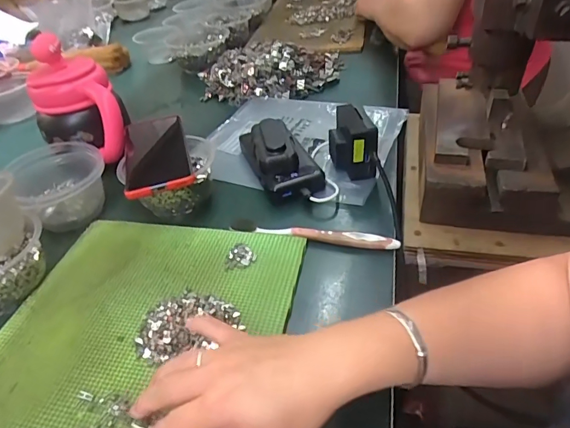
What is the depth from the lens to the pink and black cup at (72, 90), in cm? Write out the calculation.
Edge pixels: (40, 33), (115, 162)
Actual span parallel to the image plane ≈ 19.6 cm
Apparent span = sqrt((115 - 40)^2 + (162 - 33)^2) = 149 px
Focal length ≈ 420 px
Distance = focal length * actual span / apparent span = 420 * 19.6 / 149 = 55.2 cm
